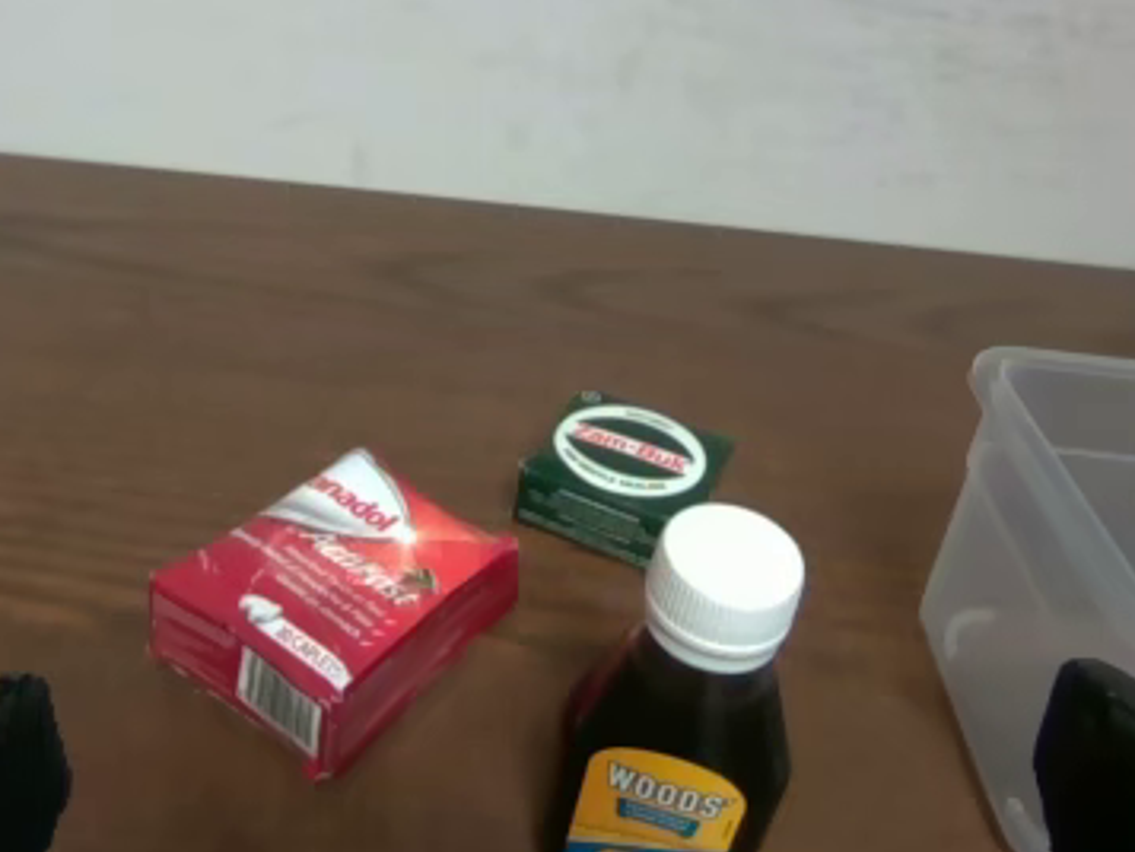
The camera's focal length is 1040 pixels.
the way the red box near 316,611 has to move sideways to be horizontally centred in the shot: right.
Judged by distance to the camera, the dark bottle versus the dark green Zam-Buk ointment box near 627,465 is closer.
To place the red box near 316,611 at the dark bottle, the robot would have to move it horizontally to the right in the image.
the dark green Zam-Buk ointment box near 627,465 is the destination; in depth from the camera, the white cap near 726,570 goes farther
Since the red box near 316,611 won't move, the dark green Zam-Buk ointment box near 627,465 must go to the left in the image to meet it.
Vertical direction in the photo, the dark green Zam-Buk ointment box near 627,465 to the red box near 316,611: down.
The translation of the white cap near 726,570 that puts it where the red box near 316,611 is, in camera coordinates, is 9.7 cm to the left, 2.7 cm down and 7.7 cm forward.
